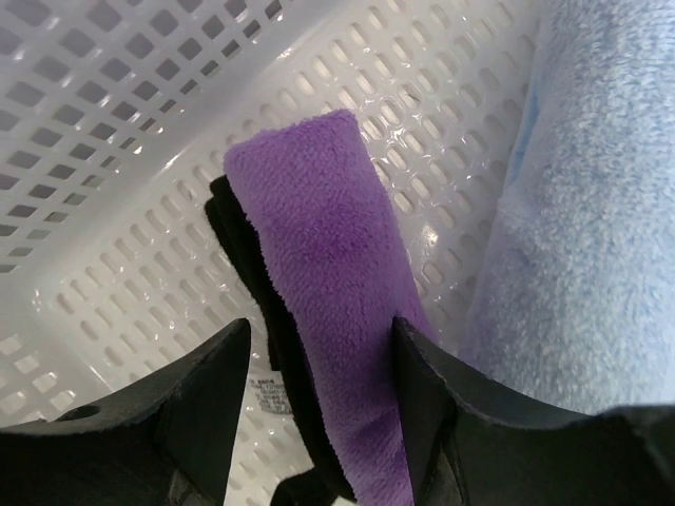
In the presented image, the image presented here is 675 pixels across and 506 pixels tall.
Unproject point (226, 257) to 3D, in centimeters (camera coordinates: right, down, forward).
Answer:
(-5.2, 0.1, 17.9)

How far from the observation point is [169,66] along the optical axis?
5.50 inches

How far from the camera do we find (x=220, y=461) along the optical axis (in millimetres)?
108

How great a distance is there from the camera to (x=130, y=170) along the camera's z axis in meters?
0.167

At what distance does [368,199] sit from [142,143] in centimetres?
9.6

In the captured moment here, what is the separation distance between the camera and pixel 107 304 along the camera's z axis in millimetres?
185

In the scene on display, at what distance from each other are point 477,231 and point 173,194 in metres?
0.131

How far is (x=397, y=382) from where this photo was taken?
5.30 inches

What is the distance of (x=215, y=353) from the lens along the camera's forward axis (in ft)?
0.350

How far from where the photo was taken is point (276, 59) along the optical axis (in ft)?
0.549

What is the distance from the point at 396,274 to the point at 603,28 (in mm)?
87

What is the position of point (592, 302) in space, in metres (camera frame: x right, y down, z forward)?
(0.065, 0.012, 0.107)

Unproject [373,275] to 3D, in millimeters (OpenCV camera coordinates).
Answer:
(9, 6, 131)

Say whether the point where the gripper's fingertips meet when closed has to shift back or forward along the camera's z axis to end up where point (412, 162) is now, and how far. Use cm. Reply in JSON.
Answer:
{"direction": "forward", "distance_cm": 2.2}

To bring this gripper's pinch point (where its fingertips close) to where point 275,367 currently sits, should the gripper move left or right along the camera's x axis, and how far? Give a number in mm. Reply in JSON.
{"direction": "left", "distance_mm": 20}

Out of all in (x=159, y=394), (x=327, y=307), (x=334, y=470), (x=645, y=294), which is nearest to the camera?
(x=159, y=394)

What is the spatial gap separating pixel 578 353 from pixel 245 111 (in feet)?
0.488

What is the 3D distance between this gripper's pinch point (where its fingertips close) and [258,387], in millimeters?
55

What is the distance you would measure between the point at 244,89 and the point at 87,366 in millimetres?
144

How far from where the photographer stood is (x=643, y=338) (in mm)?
103

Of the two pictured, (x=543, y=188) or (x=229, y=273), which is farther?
(x=229, y=273)

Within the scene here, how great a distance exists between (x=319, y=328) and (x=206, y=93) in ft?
0.346

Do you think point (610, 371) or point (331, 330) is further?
point (331, 330)

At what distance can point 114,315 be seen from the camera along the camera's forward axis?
0.609 feet

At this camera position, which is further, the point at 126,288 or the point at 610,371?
the point at 126,288

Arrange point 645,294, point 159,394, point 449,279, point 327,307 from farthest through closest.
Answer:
point 449,279 → point 327,307 → point 645,294 → point 159,394

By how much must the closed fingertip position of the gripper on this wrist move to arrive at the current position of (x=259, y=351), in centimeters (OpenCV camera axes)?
(-3.0, 1.8, 3.6)
